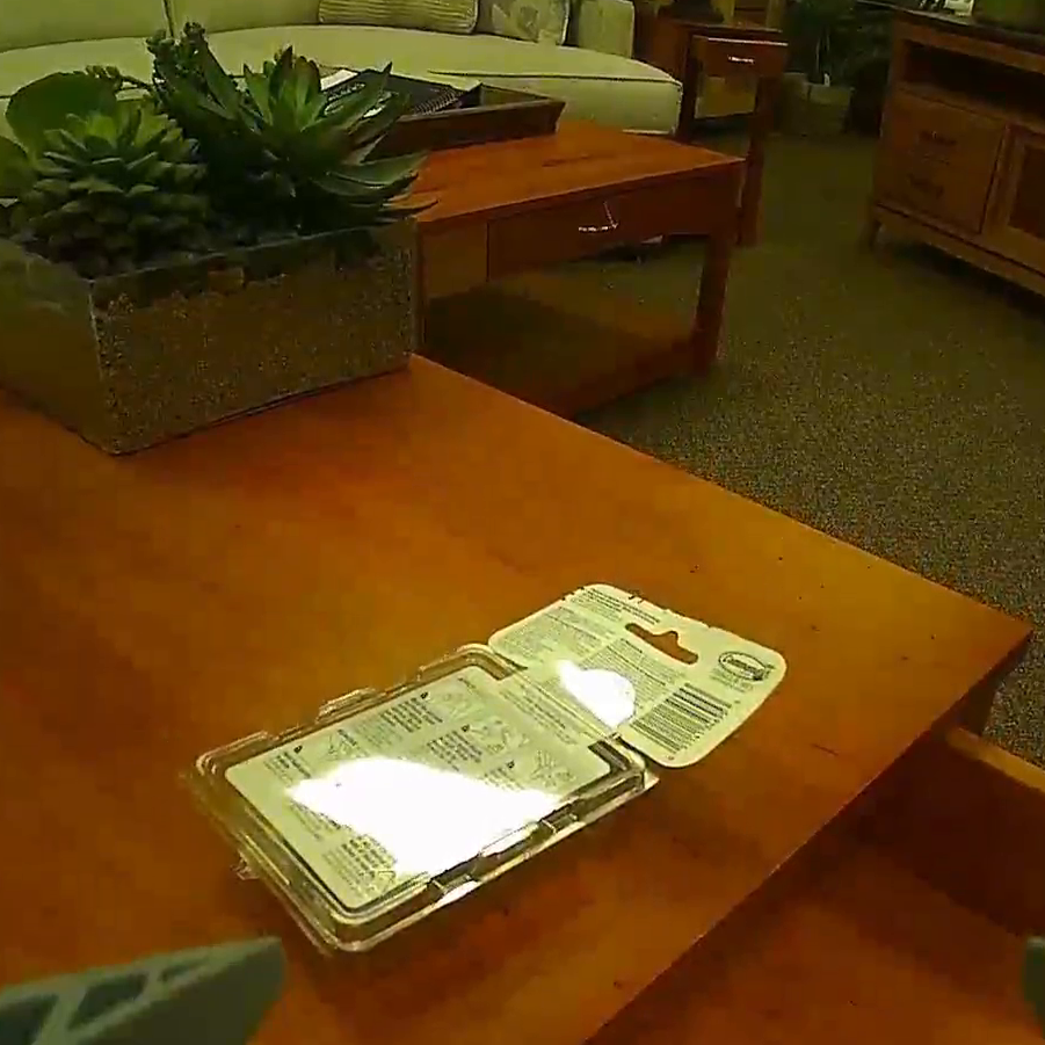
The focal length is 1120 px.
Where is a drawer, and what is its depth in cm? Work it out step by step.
Location: (936, 149)
Endpoints: (921, 215), (949, 105)
Apparent size = sqrt((949 - 921)^2 + (215 - 105)^2) = 114 px
Physical size: about 30.5 cm
Distance = focal length * physical size / apparent size = 1120 * 30.5 / 114 = 299.6 cm
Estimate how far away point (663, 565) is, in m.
0.507
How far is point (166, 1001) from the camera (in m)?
0.088
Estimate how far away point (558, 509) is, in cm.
54.1
